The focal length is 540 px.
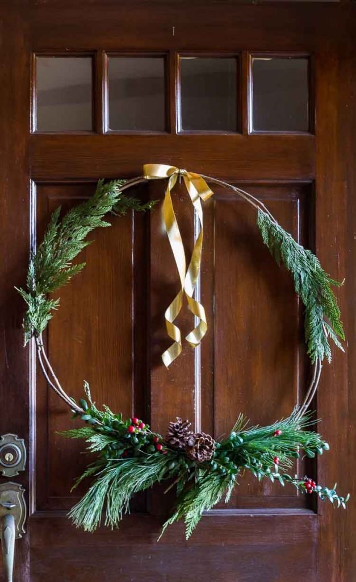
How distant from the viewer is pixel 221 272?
115cm

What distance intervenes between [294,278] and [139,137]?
1.43 ft

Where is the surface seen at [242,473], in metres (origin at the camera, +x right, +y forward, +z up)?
(0.14, 1.14, -0.38)

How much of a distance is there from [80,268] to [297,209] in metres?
0.47

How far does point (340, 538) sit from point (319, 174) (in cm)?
77

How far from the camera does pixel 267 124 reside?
1.16m

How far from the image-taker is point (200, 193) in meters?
1.11

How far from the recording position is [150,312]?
3.71 feet

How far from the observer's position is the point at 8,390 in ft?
3.70

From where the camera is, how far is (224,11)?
1.15 meters

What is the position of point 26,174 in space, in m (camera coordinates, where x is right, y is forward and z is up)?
(-0.32, 1.14, 0.24)

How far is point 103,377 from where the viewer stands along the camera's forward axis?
114 cm

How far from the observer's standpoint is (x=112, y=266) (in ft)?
3.76

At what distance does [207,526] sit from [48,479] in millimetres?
346

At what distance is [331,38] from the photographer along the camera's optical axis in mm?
1156

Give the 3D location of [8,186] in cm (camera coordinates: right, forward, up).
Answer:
(-36, 114, 22)

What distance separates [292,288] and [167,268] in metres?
0.27

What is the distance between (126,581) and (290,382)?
54cm
